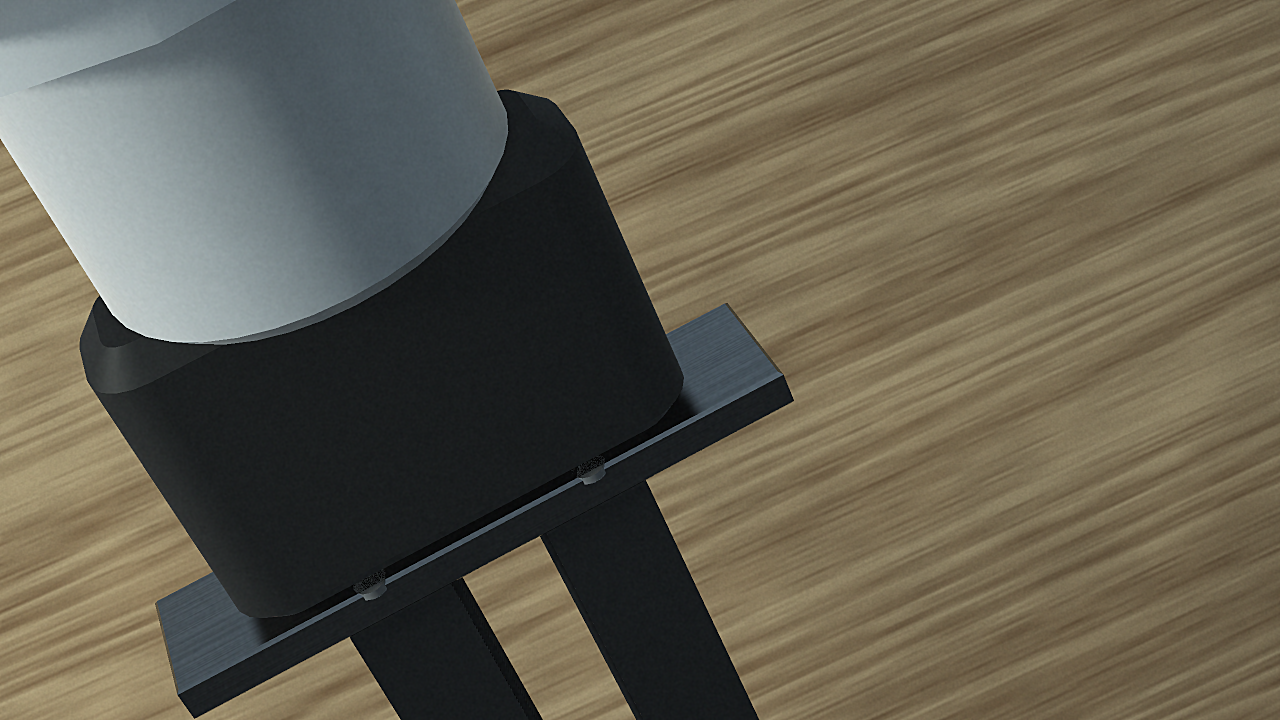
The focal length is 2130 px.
[INFO] range to the spot at 471,1: 70.0cm
[INFO] depth excess of the spot at 160,501 over the spot at 519,268: 37.9cm
[INFO] closer one (the spot at 330,494, the spot at 68,335): the spot at 330,494
[INFO] camera depth of the spot at 195,570: 64.6cm
[INFO] the spot at 732,223 distance from viewpoint: 67.8cm
